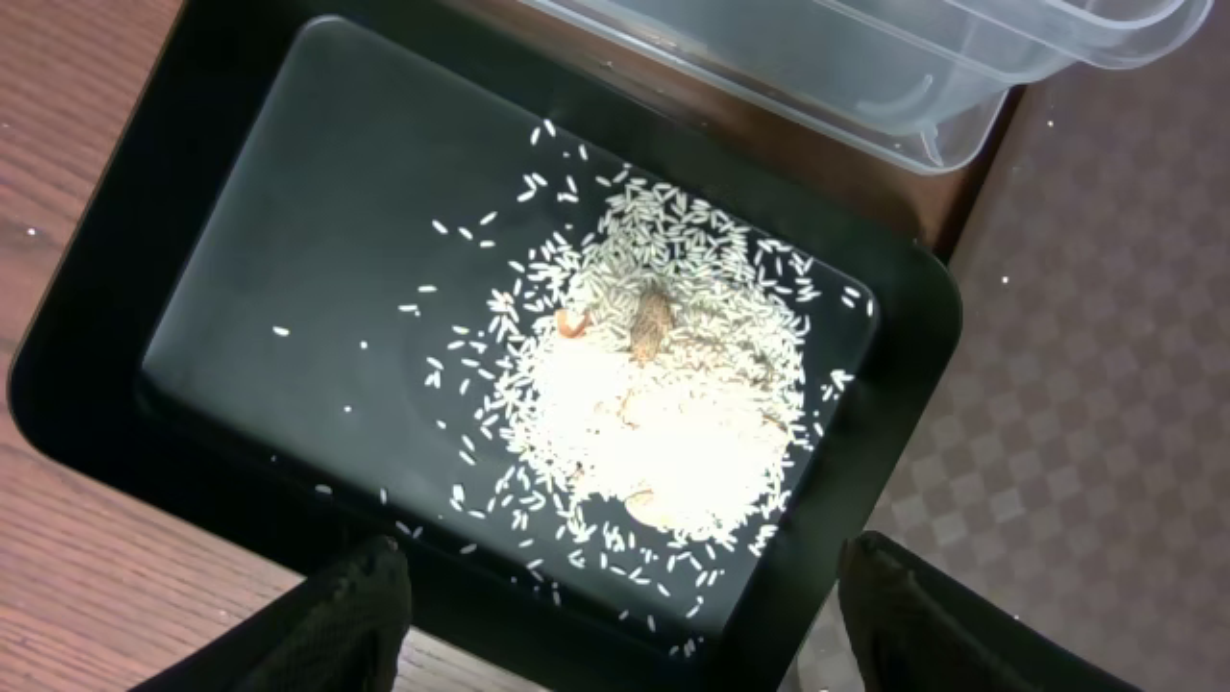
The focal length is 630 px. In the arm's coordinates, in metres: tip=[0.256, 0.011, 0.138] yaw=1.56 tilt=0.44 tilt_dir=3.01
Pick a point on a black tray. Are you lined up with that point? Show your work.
Black tray: pixel (156, 433)
Going straight down, the gripper lands at: (594, 428)
Offset right in the picture ≈ -0.166 m
Offset up in the picture ≈ -0.004 m
Picture right, in the arm's axes = (cos(yaw), sin(yaw)) = (cos(1.56), sin(1.56)) = (0.011, 1.000)
Picture up, in the arm's axes = (-sin(yaw), cos(yaw)) = (-1.000, 0.011)
Move = offset right · picture right + offset up · picture up = -0.166 · (0.011, 1.000) + (-0.004) · (-1.000, 0.011) = (0.002, -0.166) m
New position = tip + move = (0.256, 0.011) + (0.002, -0.166) = (0.258, -0.155) m
Length of the move = √(0.002² + (-0.166)²) = 0.166 m
Lined up (within 0.02 m)? 0.166 ≥ 0.02, so no
